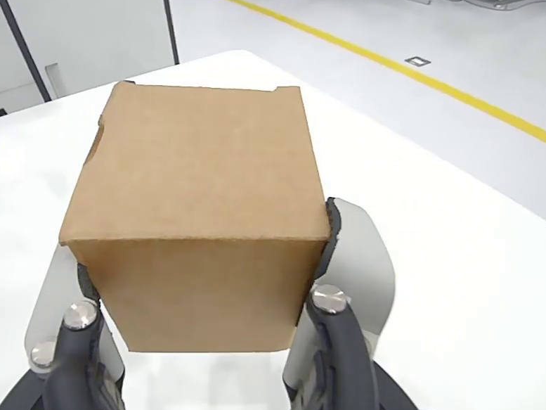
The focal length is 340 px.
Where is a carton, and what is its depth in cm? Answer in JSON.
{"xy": [195, 219], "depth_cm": 9.8}
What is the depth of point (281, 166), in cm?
11.2
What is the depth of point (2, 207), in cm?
39.9
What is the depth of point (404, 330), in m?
0.259
